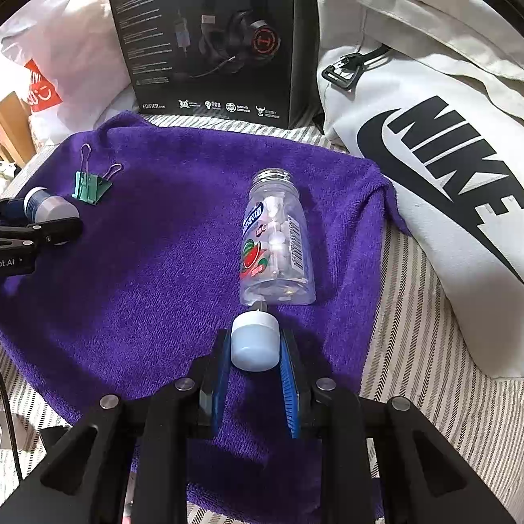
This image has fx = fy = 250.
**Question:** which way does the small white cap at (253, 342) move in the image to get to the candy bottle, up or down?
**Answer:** Up

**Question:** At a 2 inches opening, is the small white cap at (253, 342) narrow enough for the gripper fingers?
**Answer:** Yes

